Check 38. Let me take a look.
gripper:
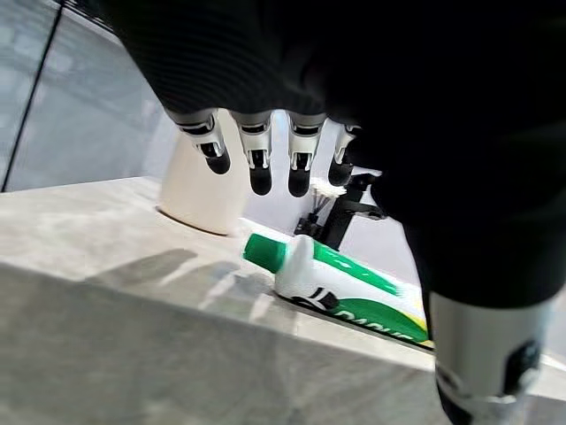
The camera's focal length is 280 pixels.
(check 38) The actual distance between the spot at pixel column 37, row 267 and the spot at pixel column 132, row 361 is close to 47 mm.
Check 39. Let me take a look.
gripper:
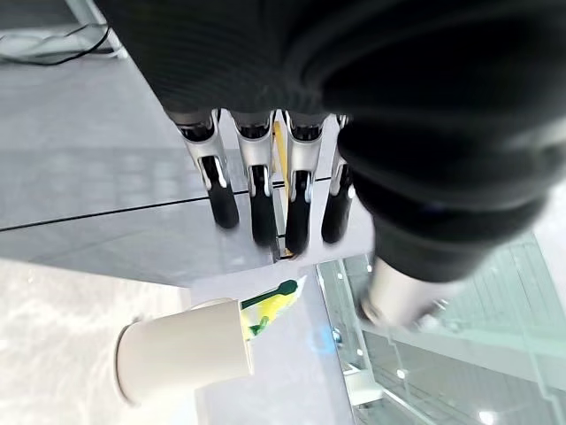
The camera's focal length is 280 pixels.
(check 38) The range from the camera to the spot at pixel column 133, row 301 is 103 mm.
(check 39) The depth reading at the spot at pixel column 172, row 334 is 301 mm.
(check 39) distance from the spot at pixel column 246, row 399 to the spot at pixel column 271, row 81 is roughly 668 mm
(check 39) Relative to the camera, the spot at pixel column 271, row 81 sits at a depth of 69 mm.
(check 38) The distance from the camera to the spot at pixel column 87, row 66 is 470 mm.
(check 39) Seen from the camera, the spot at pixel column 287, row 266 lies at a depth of 677 mm.
